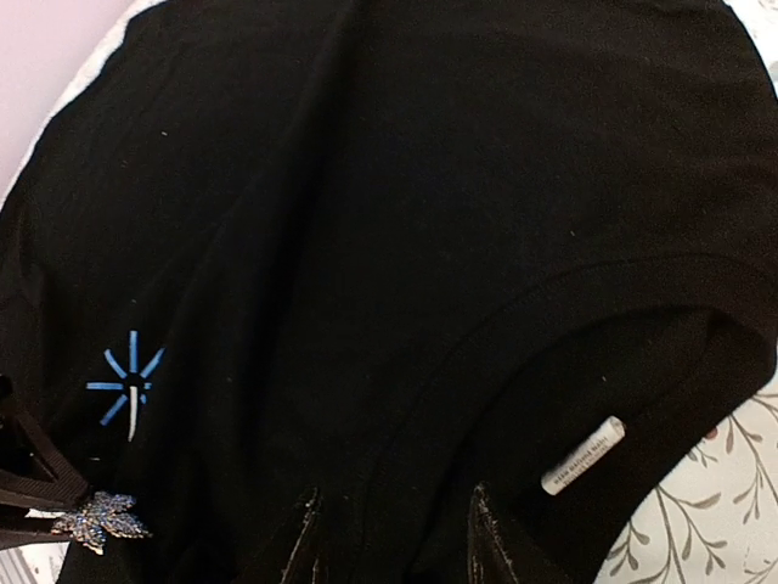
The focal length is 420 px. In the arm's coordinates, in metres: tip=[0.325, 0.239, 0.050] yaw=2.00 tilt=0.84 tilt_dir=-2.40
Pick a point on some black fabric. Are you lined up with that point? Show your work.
Black fabric: pixel (373, 215)
Spot straight below the gripper: (434, 483)
Offset right in the picture ~ -0.022 m
Offset up in the picture ~ 0.106 m
Picture right, in the arm's axes = (cos(yaw), sin(yaw)) = (cos(2.00), sin(2.00)) = (-0.416, 0.909)
Picture up, in the arm's axes = (-sin(yaw), cos(yaw)) = (-0.909, -0.416)
Move = offset right * picture right + offset up * picture up = -0.022 * (-0.416, 0.909) + 0.106 * (-0.909, -0.416) = (-0.087, -0.064) m
Target = tip + move = (0.325, 0.239) + (-0.087, -0.064) = (0.238, 0.175) m
Length of the move = sqrt((-0.087)**2 + (-0.064)**2) = 0.108 m
Lined up (within 0.02 m)? 0.108 >= 0.02, so no
